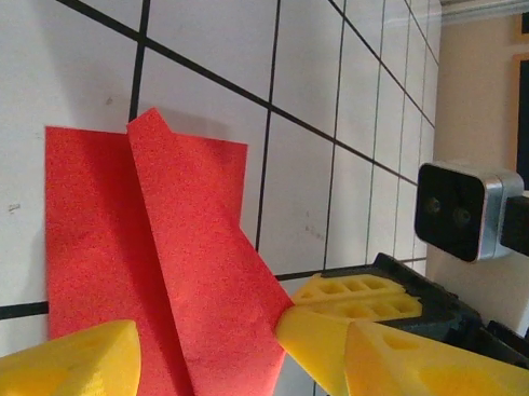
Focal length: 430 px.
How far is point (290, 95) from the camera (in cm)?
26.8
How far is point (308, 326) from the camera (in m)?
0.173
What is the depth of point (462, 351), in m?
0.075
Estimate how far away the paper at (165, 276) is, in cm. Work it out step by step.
Physical span ~ 8.4 cm
Edge pixels: (47, 280), (268, 274)
Span in the image = sqrt((268 - 47)**2 + (280 - 274)**2) = 221 px
Depth = focal length * physical span / span in the image = 430 * 8.4 / 221 = 16.3 cm
